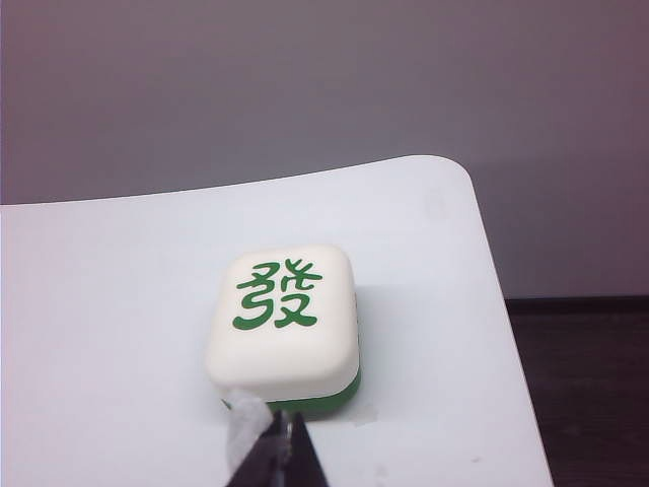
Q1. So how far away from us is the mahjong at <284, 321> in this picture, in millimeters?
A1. roughly 257 mm

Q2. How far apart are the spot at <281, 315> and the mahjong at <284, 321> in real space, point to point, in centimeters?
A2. roughly 0.5 cm

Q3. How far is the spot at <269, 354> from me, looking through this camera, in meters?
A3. roughly 0.247 m

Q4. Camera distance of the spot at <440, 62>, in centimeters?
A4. roughly 68.7 cm

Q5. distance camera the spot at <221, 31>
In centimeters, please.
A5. roughly 68.5 cm

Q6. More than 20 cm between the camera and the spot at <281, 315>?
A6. yep

